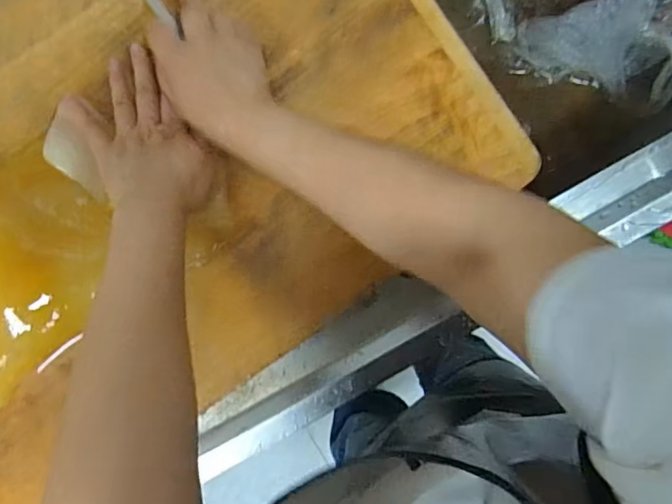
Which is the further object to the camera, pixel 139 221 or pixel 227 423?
pixel 227 423

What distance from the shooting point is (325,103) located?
0.455m

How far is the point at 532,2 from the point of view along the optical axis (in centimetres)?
63.6

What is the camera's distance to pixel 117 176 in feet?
1.306

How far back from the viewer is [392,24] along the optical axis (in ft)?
1.477

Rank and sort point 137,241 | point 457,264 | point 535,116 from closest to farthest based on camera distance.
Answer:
point 457,264
point 137,241
point 535,116

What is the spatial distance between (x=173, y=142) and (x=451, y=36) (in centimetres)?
25.3

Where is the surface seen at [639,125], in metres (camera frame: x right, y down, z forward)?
(0.383, -0.160, 0.657)

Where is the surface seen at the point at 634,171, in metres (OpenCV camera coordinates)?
(0.279, -0.076, 0.489)

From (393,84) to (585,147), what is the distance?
1.121 feet

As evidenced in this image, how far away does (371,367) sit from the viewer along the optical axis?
510 mm

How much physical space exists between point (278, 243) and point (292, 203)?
0.038 m

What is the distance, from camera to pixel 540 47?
2.080ft

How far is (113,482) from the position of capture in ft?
0.924

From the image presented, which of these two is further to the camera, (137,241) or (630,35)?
(630,35)

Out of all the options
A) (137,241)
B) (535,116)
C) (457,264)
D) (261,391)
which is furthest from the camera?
(535,116)

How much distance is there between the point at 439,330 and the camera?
499 millimetres

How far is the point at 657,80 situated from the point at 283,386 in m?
0.564

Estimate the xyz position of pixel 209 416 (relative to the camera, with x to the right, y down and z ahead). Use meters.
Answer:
(-0.121, 0.156, 0.521)

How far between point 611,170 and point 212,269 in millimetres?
379

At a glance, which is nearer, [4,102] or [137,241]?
[137,241]

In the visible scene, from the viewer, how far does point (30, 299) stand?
1.547ft

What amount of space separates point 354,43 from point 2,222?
1.097 ft
